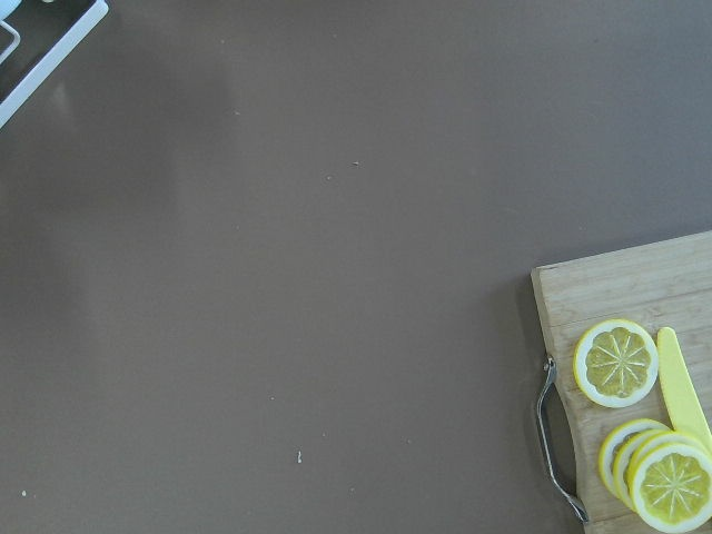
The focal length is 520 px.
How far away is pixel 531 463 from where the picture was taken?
1.170 ft

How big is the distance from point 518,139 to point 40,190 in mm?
331

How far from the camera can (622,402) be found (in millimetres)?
335

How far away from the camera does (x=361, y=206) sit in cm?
35.8

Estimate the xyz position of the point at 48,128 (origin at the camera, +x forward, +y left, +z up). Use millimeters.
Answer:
(351, 209, 96)

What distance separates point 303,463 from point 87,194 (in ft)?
0.767

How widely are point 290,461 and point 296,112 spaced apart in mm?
238

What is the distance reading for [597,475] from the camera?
1.118 feet

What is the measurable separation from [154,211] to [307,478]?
0.685 feet

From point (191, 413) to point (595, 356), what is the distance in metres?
0.270

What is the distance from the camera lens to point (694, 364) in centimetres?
34.5

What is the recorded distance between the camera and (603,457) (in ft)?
1.105

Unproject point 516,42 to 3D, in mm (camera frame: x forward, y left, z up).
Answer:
(367, -114, 161)

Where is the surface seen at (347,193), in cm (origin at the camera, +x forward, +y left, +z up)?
(35.8, 0.6, 5.3)

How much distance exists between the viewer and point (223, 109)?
356 millimetres

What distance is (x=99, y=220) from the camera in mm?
350

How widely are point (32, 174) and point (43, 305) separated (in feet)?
0.293

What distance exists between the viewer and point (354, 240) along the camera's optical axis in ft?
1.172
